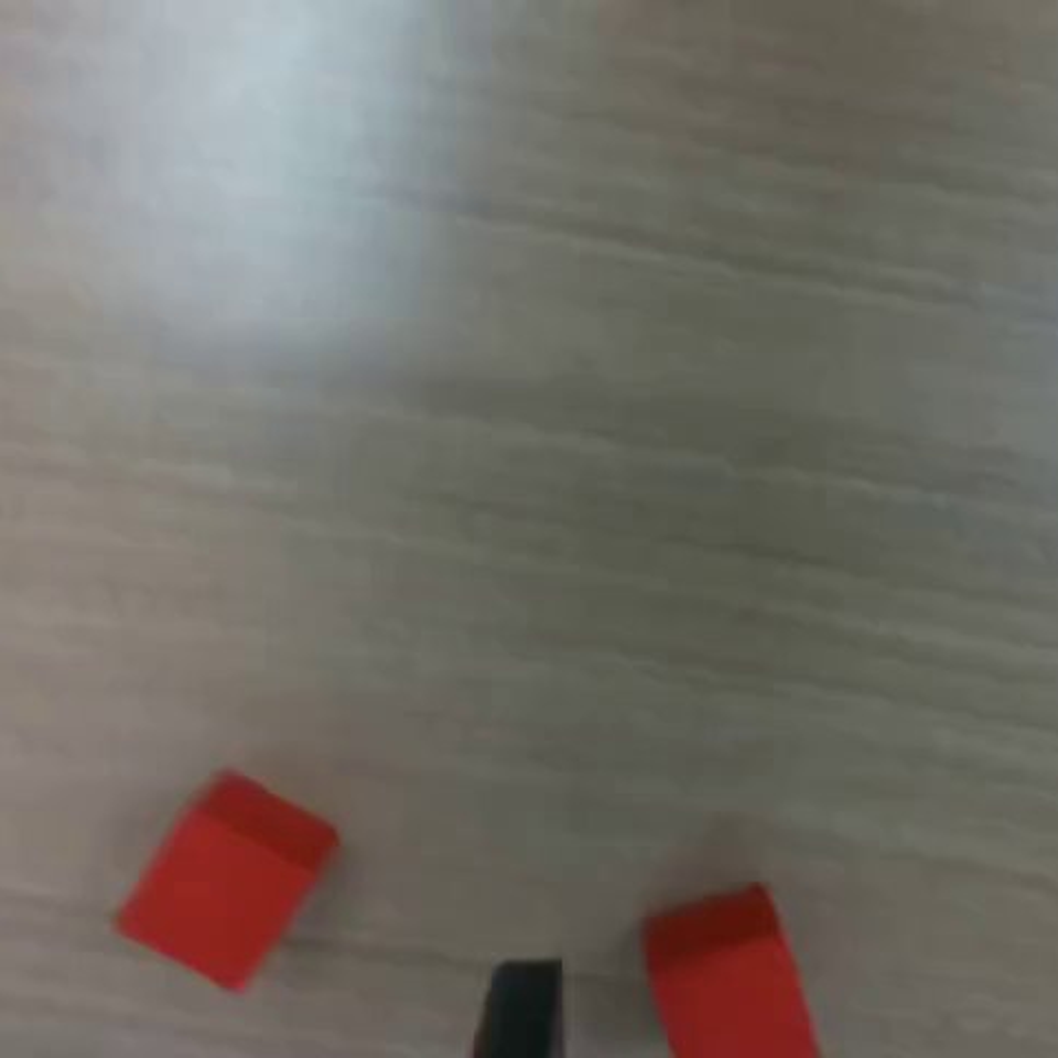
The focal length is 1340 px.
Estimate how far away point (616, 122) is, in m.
0.250
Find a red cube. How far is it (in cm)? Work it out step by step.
Pixel: (219, 893)
Edge pixels: (166, 841), (290, 918)
Size in pixels = sqrt((290 - 166)**2 + (918 - 841)**2) = 146 px
Real size ~ 2.5 cm
Depth = focal length * real size / size in pixels = 1340 * 2.5 / 146 = 22.9 cm
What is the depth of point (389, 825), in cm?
26.0
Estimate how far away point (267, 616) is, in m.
0.255
